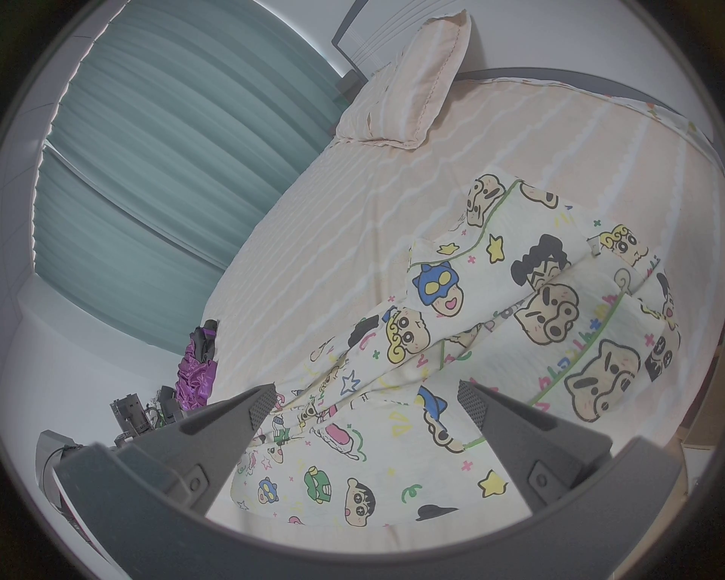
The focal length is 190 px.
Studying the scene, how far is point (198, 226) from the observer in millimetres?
1200

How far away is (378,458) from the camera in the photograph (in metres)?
0.137

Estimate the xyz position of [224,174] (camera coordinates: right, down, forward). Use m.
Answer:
(-0.968, -0.815, 1.073)

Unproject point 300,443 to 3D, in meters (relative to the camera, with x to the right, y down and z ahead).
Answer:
(-0.073, 0.181, 0.189)

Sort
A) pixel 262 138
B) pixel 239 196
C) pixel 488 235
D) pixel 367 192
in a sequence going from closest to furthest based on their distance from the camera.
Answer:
1. pixel 488 235
2. pixel 367 192
3. pixel 262 138
4. pixel 239 196

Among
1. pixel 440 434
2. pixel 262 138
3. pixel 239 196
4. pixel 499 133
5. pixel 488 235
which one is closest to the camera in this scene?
pixel 440 434

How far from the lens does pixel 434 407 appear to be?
118 mm

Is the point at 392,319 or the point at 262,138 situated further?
the point at 262,138

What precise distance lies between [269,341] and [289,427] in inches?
7.54

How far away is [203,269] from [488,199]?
196.5 cm

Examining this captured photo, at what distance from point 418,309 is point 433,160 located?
0.279 metres

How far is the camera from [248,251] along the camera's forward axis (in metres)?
0.949

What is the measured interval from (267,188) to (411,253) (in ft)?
4.834

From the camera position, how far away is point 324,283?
12.75 inches

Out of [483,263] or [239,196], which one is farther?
[239,196]

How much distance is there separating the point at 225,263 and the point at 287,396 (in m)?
1.670

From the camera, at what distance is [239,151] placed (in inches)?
40.30

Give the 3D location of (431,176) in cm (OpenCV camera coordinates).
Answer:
(10.8, -17.8, 27.0)

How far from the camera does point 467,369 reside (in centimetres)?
11.8

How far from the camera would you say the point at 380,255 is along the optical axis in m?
0.264

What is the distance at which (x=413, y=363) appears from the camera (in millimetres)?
168

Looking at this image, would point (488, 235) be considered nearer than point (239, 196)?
Yes

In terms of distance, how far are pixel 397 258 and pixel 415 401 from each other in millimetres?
166
